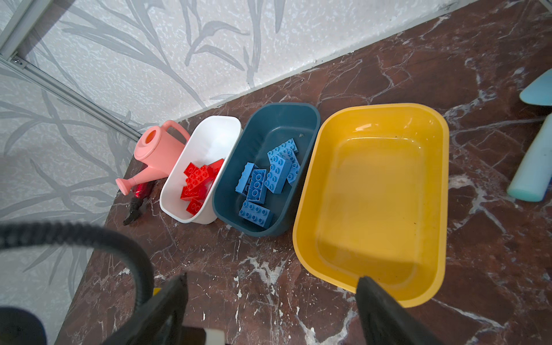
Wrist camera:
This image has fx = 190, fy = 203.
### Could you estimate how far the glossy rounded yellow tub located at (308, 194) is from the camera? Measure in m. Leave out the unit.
0.295

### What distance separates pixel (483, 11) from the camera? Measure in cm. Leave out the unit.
34.5

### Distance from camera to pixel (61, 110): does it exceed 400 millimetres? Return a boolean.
True

